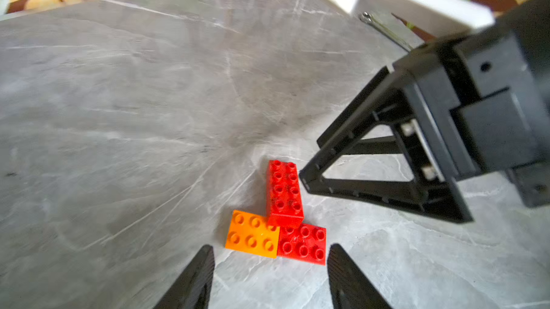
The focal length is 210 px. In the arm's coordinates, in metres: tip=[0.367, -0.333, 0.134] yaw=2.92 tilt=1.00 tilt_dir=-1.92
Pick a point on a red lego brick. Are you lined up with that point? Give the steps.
Red lego brick: at (285, 214)
Where the gripper would land if it went straight down: (245, 261)
Offset right in the image ~ 0.031 m
Offset up in the image ~ 0.035 m
Image right, in the arm's axes = (cos(yaw), sin(yaw)) = (cos(2.92), sin(2.92)) = (-0.976, 0.220)
Image up, in the arm's axes = (-sin(yaw), cos(yaw)) = (-0.220, -0.976)
Move = offset right * image right + offset up * image up = 0.031 * (-0.976, 0.220) + 0.035 * (-0.220, -0.976) = (-0.038, -0.027) m
New position = tip + move = (0.367, -0.333) + (-0.038, -0.027) = (0.329, -0.360) m
Length of the move = sqrt((-0.038)**2 + (-0.027)**2) = 0.047 m
Lined up (within 0.02 m)? 0.047 >= 0.02, so no
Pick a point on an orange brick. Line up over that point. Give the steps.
Orange brick: at (252, 237)
Where the gripper would land if it went straight down: (245, 261)
Offset right in the image ~ 0.004 m
Offset up in the image ~ 0.017 m
Image right, in the arm's axes = (cos(yaw), sin(yaw)) = (cos(2.92), sin(2.92)) = (-0.976, 0.220)
Image up, in the arm's axes = (-sin(yaw), cos(yaw)) = (-0.220, -0.976)
Move = offset right * image right + offset up * image up = 0.004 * (-0.976, 0.220) + 0.017 * (-0.220, -0.976) = (-0.008, -0.016) m
New position = tip + move = (0.367, -0.333) + (-0.008, -0.016) = (0.359, -0.349) m
Length of the move = sqrt((-0.008)**2 + (-0.016)**2) = 0.018 m
Lined up to begin with (within 0.02 m)? 0.018 < 0.02, so yes
